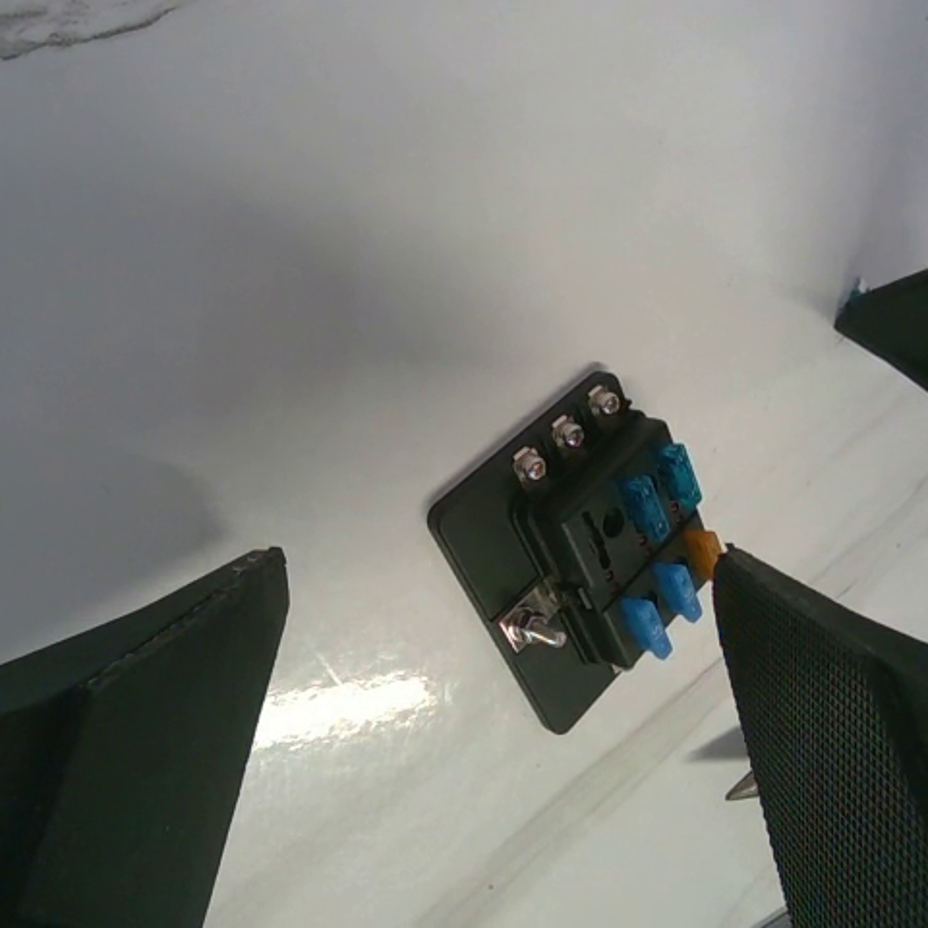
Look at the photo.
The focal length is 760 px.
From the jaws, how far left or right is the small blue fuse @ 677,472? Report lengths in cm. right by 5.4 cm
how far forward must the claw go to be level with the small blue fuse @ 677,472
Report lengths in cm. 4.6 cm
